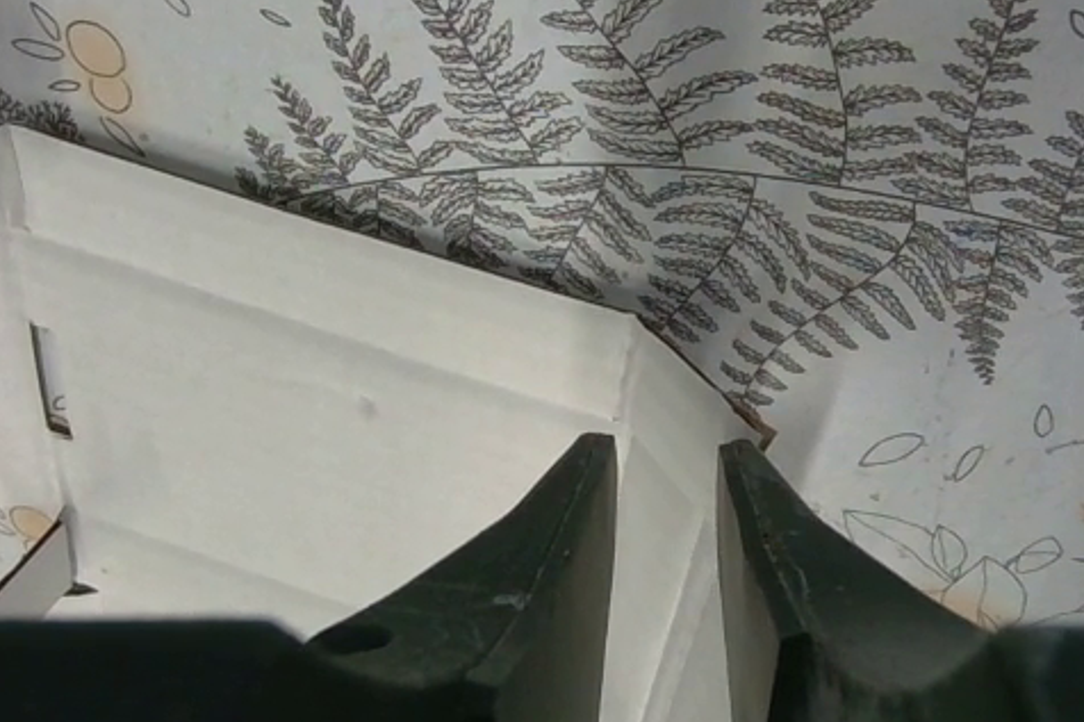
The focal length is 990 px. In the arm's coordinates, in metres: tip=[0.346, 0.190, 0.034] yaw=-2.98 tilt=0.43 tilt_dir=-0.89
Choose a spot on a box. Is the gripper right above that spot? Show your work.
Box: pixel (310, 392)
Going straight down, the gripper lands at: (698, 370)
Offset right in the picture ≈ -0.080 m
Offset up in the picture ≈ -0.017 m
Picture right, in the arm's axes = (cos(yaw), sin(yaw)) = (cos(-2.98), sin(-2.98)) = (-0.987, -0.161)
Picture up, in the arm's axes = (-sin(yaw), cos(yaw)) = (0.161, -0.987)
Move = offset right × picture right + offset up × picture up = -0.080 × (-0.987, -0.161) + (-0.017) × (0.161, -0.987) = (0.076, 0.030) m
Target = tip + move = (0.346, 0.190) + (0.076, 0.030) = (0.422, 0.220) m
Distance to move = √(0.076² + 0.030²) = 0.082 m
Lined up (within 0.02 m)? 0.082 ≥ 0.02, so no
